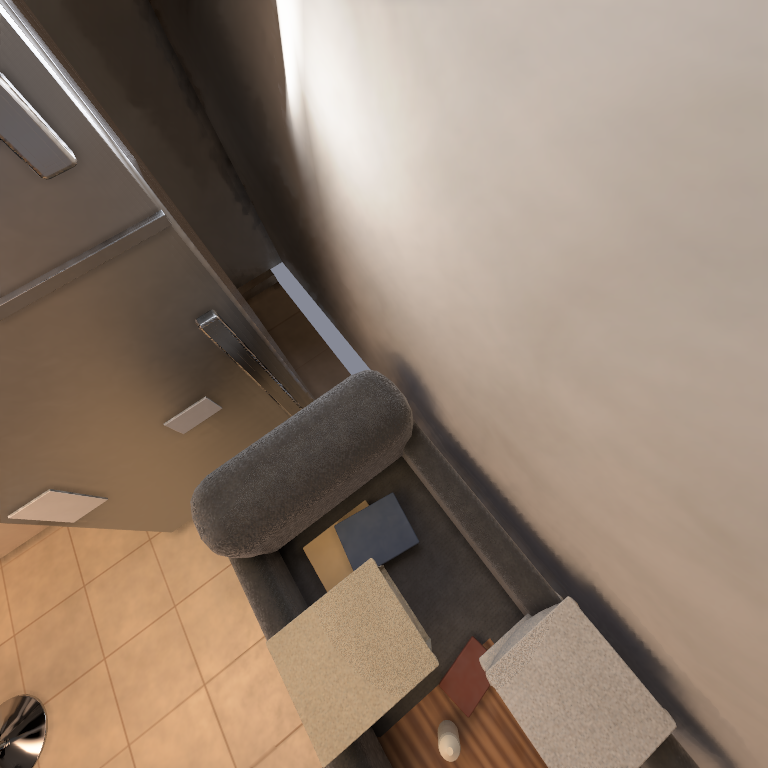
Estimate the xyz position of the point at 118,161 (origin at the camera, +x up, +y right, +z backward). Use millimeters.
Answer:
(445, -531, -721)

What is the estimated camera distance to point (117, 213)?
78.4 centimetres

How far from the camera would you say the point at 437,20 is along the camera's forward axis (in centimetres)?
42.3

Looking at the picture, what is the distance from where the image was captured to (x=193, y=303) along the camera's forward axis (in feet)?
3.47

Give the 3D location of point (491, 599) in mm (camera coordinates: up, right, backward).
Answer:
(-819, 409, -1372)

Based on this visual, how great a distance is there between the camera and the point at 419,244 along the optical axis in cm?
78.5

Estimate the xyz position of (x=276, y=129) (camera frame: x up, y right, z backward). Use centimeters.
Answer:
(78.5, -33.2, -111.3)

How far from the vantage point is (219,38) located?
105.7 centimetres

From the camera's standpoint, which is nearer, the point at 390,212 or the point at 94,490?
the point at 390,212

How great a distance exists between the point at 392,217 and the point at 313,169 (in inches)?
16.15

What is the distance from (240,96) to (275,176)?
0.911 feet

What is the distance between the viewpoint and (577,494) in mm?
869

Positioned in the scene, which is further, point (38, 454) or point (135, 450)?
point (135, 450)

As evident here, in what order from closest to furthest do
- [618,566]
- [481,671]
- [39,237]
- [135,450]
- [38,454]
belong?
[39,237], [618,566], [38,454], [481,671], [135,450]

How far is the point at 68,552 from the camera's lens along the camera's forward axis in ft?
6.86

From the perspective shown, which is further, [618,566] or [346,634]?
[346,634]

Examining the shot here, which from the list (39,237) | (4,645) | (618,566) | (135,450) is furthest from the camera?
(4,645)

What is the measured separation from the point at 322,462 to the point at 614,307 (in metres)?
0.98

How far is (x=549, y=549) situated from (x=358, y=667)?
78.4 cm

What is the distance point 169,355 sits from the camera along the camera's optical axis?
1.14 metres

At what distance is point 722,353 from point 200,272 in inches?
43.26

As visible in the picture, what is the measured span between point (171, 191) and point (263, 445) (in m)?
1.69

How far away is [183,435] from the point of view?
147.8cm
